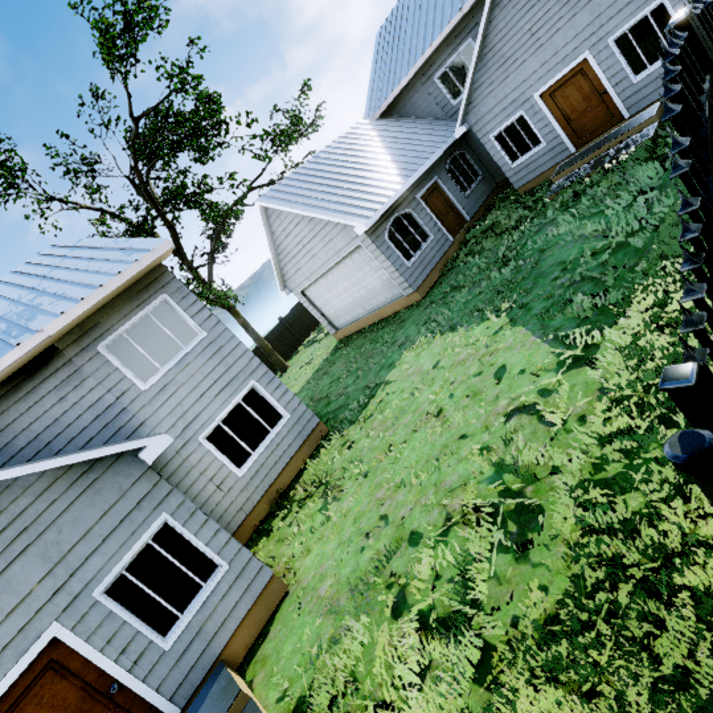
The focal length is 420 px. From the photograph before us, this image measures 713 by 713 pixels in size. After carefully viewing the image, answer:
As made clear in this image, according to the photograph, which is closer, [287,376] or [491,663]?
[491,663]

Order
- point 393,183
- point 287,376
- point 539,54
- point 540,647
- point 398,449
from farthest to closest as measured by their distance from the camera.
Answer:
point 287,376 → point 393,183 → point 539,54 → point 398,449 → point 540,647

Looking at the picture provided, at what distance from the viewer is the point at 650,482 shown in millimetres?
4691

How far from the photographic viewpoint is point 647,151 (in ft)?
36.0

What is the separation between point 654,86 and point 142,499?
15.8 m

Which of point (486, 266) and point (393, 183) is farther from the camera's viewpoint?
point (393, 183)

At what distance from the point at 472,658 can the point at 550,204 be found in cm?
1200

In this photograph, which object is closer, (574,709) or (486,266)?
(574,709)

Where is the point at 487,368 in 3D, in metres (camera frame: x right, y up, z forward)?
(2.50, -0.22, 8.30)

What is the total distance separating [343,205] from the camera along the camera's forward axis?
14606 mm

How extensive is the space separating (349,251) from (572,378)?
10.5 m

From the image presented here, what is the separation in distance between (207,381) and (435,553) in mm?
6752

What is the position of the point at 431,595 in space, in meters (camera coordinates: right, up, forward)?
(0.90, -2.92, 5.26)

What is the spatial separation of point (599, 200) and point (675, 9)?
488cm

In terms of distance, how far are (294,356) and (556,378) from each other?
2028 cm

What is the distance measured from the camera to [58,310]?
8.36 m

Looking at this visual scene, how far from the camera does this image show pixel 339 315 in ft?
61.2

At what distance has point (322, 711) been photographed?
16.8 feet

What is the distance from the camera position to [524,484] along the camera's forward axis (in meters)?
5.53

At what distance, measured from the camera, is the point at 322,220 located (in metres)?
15.0

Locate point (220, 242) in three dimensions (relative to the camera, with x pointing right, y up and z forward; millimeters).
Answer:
(-8296, 6886, 25130)

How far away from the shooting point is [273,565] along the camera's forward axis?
8321mm

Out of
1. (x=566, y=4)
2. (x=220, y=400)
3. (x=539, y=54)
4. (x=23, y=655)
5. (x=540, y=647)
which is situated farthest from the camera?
(x=539, y=54)
